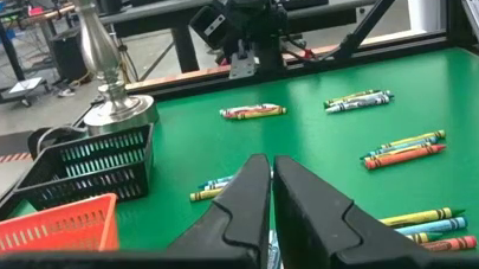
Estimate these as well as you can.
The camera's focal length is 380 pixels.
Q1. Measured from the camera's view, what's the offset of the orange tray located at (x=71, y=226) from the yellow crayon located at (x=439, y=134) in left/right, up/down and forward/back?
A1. Left: 40.0 centimeters; down: 8.5 centimeters; back: 7.4 centimeters.

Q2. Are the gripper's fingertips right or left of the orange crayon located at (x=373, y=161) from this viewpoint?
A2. Left.

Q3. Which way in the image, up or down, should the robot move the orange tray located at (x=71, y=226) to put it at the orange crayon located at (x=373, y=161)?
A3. Up.

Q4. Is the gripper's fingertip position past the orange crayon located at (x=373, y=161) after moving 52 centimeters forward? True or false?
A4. True.

